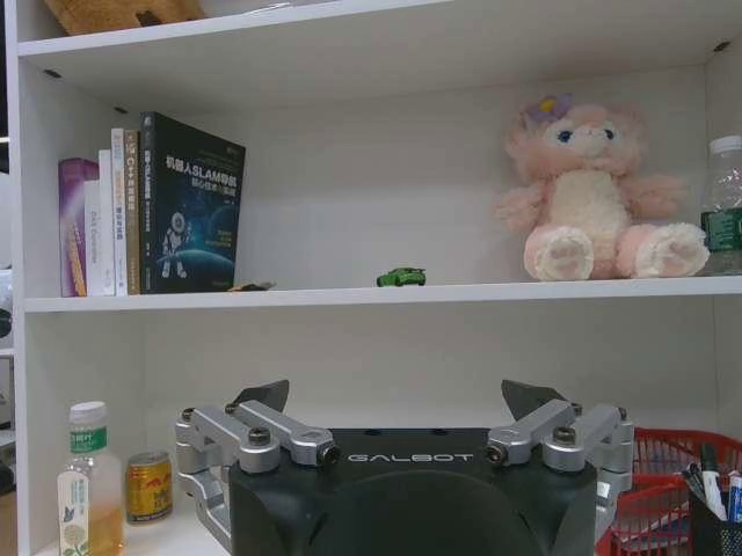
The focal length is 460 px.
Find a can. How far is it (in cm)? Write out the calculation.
Position in the image: (147, 485)
Edge pixels: (148, 453), (148, 520)
Apparent span = 520 − 453 = 67 px
Real span ≈ 9.5 cm
Distance = focal length × real span / apparent span = 460 × 9.5 / 67 = 65.2 cm
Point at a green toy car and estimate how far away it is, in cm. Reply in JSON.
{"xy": [401, 277], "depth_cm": 56.8}
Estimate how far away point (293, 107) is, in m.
0.789
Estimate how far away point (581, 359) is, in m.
0.717
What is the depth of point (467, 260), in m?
0.741
